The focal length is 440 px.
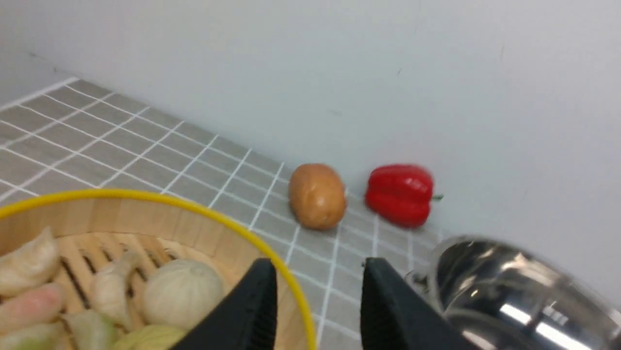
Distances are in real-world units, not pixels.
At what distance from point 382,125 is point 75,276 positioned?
0.374 metres

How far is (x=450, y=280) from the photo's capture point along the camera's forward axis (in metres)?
0.428

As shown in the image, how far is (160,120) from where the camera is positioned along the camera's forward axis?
1.707 ft

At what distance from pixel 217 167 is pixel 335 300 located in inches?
7.84

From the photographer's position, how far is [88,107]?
481 mm

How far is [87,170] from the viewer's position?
392 mm

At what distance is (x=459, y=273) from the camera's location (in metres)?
0.433

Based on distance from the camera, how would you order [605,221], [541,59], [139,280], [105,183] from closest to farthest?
1. [139,280]
2. [105,183]
3. [541,59]
4. [605,221]

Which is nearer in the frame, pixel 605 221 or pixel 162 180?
pixel 162 180

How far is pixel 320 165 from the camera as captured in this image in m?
0.484

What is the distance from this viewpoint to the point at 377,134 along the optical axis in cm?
54.7

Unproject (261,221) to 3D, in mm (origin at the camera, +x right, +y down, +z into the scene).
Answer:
(-51, 41, 437)

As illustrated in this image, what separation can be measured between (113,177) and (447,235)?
1.361ft

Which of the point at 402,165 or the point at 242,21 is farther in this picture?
the point at 402,165

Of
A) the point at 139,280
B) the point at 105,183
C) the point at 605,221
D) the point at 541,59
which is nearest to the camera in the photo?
the point at 139,280

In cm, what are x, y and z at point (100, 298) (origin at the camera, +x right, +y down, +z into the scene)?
(-12.2, 6.8, 25.3)

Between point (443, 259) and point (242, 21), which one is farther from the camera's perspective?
point (242, 21)

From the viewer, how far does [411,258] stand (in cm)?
50.4

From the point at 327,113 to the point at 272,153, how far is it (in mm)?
92

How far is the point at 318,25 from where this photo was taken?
19.46 inches

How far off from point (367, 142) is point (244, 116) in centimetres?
15.9

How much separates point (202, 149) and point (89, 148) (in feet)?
0.393

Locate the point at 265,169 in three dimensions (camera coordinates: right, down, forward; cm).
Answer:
(-5.7, -1.3, 52.7)
